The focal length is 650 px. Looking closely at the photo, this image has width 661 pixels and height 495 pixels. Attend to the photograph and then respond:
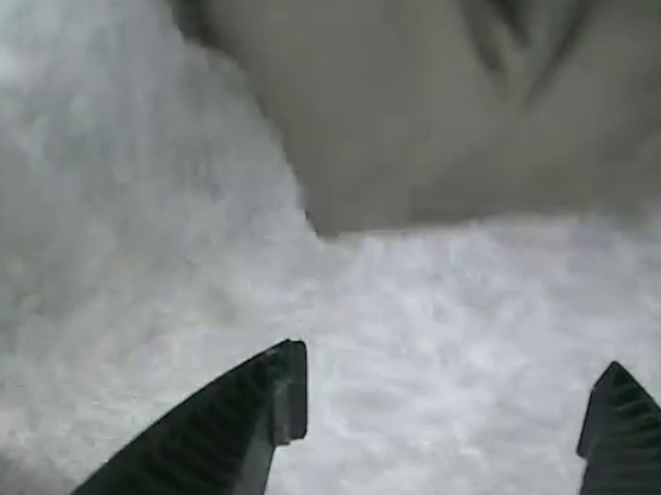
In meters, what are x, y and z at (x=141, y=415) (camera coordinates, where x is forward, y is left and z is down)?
(0.228, 0.066, 0.058)

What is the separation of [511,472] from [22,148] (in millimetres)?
191

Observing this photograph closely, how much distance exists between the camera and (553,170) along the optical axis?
0.17m

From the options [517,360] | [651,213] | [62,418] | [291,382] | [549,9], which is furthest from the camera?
[62,418]

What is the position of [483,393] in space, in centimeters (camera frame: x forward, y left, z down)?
(21.4, -5.1, 4.9)

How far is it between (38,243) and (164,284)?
38 mm

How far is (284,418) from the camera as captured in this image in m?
0.12

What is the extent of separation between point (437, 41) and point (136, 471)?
119 mm

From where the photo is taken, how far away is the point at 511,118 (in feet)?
0.55

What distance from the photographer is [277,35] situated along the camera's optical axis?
16.1 centimetres

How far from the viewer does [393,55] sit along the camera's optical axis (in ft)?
0.53

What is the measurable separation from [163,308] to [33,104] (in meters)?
0.07

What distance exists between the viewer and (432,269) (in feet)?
0.63

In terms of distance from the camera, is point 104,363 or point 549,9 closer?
point 549,9

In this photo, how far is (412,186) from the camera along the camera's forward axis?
7.07 inches

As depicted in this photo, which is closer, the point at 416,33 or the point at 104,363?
the point at 416,33

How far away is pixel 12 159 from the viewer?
0.18 metres

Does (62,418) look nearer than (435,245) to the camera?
No

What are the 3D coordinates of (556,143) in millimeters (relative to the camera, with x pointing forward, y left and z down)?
(171, -60, -28)

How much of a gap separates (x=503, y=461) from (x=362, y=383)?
6.1 centimetres

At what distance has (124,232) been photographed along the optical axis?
19.3 centimetres

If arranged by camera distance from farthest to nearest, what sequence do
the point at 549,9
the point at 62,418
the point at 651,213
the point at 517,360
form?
the point at 62,418 > the point at 517,360 > the point at 651,213 > the point at 549,9

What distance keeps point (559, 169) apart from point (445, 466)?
11.7cm
